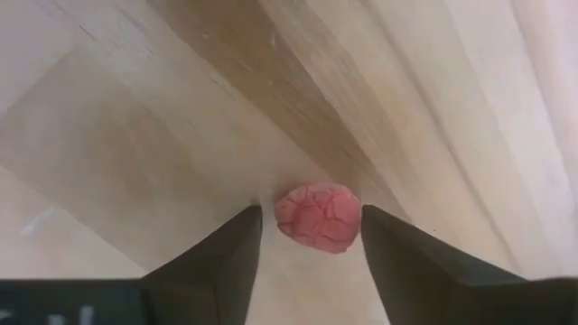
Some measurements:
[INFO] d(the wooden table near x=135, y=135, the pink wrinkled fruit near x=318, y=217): 0.063 m
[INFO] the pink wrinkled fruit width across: 0.028 m
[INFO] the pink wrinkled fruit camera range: 0.095 m
